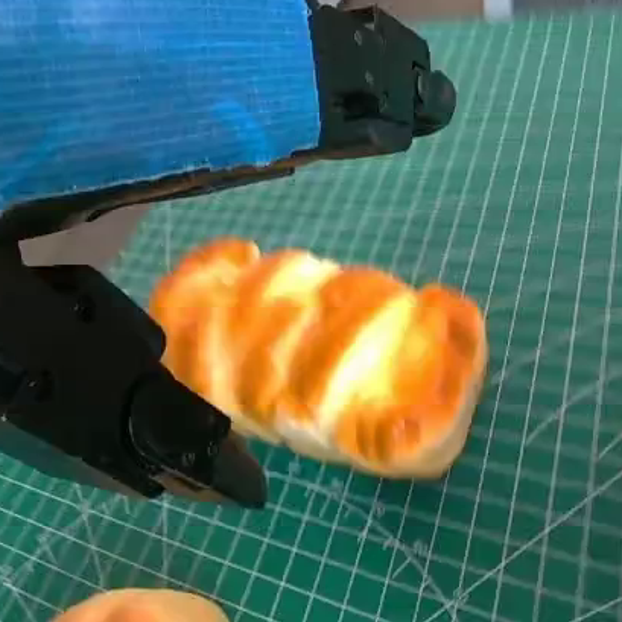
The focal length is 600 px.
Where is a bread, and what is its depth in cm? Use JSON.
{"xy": [341, 364], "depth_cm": 16.3}
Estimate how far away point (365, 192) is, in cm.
26.4
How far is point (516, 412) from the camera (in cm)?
18.3
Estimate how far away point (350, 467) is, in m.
0.187
